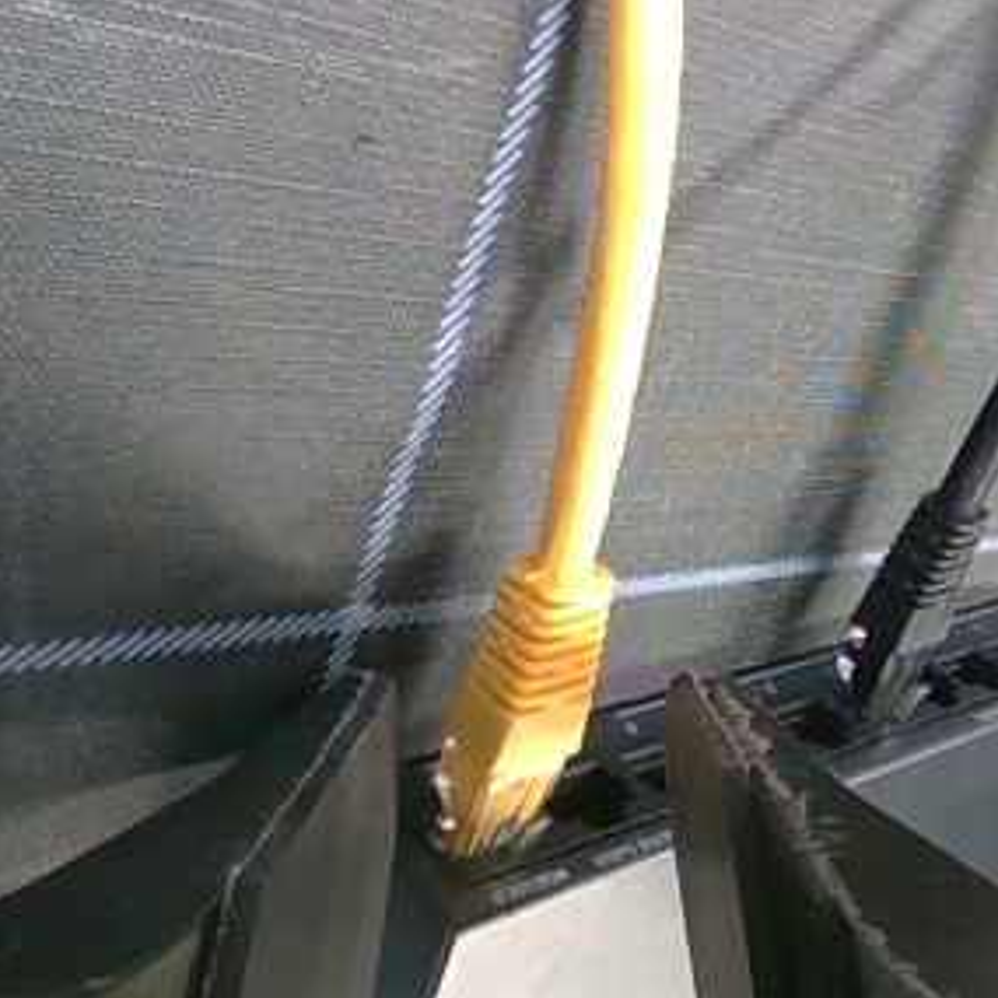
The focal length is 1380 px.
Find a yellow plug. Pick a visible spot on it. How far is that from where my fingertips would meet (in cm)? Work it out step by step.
Where the fingertips would meet: pixel (532, 717), depth: about 14.9 cm
Yellow plug: pixel (527, 695), depth: about 14.2 cm
Ahead = object depth - fingertip depth = 14.2 - 14.9 = -0.7 cm
Right of the fingertips: about 0.0 cm
Down from the fingertips: about -0.3 cm
Total distance = sqrt(ahead^2 + right^2 + down^2) = sqrt((-0.7)^2 + 0.0^2 + (-0.3)^2) = 0.8 cm
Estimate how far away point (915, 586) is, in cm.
19.2
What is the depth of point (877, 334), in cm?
17.9
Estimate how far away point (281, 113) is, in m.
0.11
